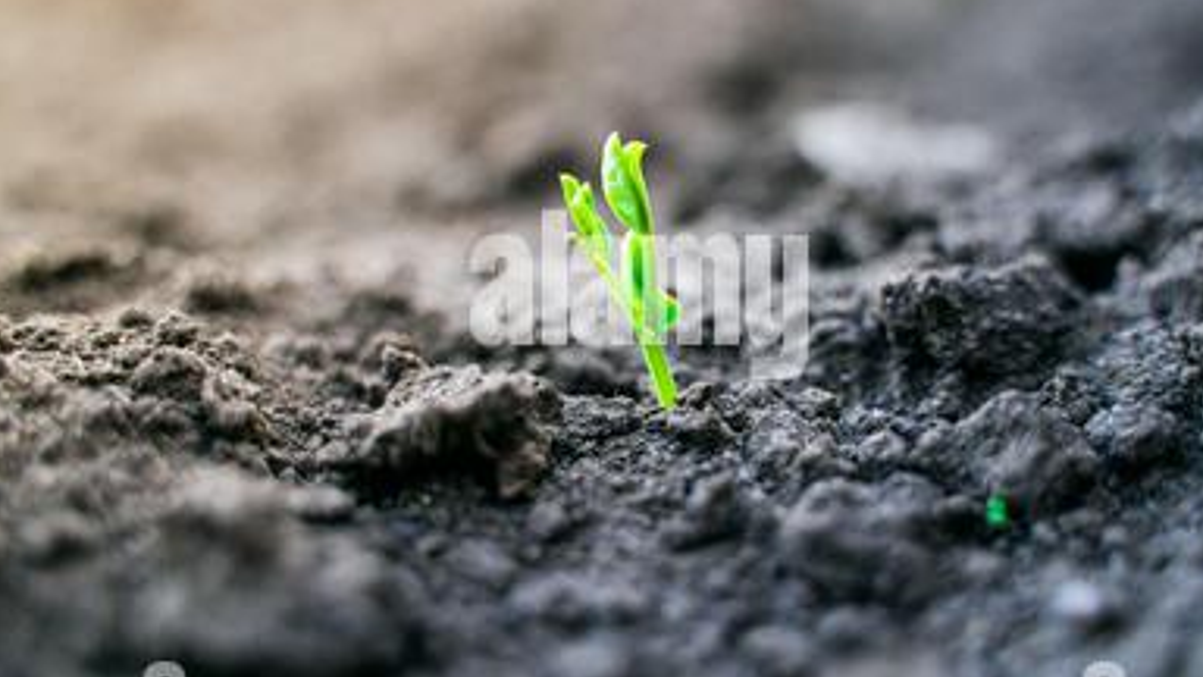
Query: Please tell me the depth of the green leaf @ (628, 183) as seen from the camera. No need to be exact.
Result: 0.22 meters
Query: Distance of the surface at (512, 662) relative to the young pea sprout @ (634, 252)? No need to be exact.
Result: 0.06 meters
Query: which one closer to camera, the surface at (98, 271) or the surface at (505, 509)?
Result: The surface at (505, 509)
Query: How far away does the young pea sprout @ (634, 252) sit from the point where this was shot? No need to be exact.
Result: 0.22 meters
